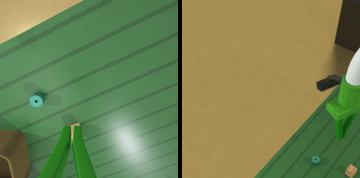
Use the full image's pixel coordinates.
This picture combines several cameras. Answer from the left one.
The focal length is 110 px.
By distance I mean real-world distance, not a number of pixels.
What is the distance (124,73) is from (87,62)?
0.077 metres

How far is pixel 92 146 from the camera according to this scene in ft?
0.905

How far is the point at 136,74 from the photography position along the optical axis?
0.742ft

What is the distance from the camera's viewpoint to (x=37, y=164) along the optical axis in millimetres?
275

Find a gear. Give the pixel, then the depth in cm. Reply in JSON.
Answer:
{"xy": [38, 97], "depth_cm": 19.8}

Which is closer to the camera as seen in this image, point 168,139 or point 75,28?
point 75,28

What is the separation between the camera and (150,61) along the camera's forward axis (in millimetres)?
221

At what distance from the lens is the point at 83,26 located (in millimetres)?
186

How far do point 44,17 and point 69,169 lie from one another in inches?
41.42

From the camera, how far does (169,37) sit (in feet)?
0.690

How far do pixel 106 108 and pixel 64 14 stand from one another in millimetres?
196

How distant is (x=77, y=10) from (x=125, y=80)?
15.3 centimetres

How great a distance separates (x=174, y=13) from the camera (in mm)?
198

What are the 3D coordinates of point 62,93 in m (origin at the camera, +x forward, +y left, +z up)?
(0.221, 0.056, -0.009)

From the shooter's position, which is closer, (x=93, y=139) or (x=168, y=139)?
(x=93, y=139)

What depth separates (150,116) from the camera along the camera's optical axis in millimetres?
265

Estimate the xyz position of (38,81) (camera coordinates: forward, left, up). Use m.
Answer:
(0.207, 0.100, 0.015)
